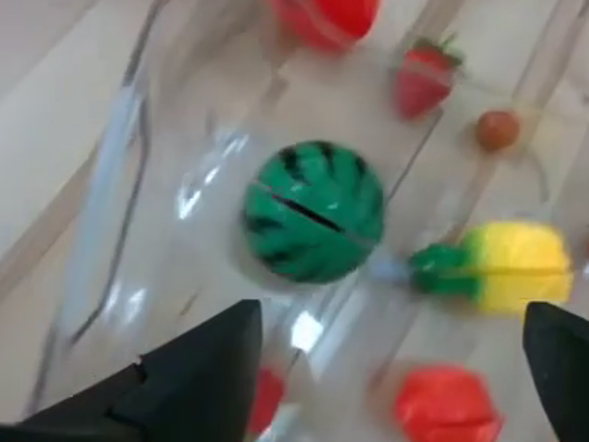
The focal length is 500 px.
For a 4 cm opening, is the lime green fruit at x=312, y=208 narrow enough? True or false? false
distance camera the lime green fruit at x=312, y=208 about 204 mm
